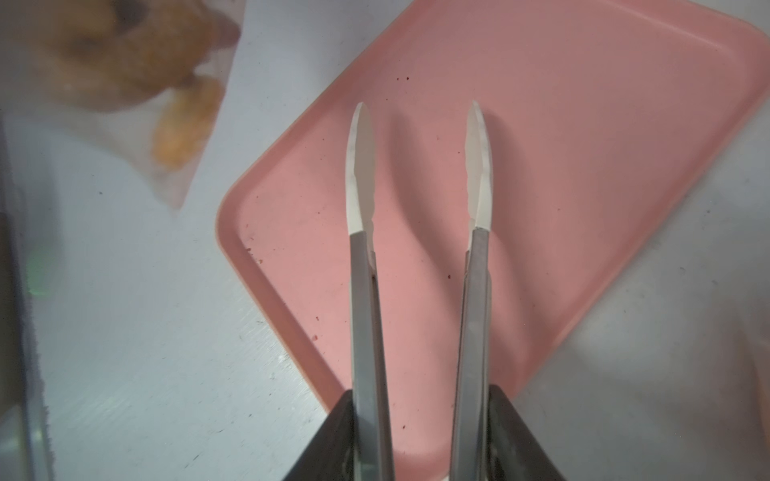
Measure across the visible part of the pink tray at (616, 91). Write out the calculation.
Actual size ≈ 23.0 cm
Opposite edges: (358, 57), (610, 282)
Size in pixels = √((610 - 358)² + (282 - 57)²) = 338 px
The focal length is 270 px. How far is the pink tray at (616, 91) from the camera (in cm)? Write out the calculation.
Distance from the camera = focal length × actual size / size in pixels = 270 × 23.0 / 338 = 18.4 cm
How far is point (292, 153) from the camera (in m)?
0.211
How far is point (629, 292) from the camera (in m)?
0.138
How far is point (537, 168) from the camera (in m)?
0.166
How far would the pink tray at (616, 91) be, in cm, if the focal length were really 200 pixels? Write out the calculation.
Distance from the camera = focal length × actual size / size in pixels = 200 × 23.0 / 338 = 13.6 cm
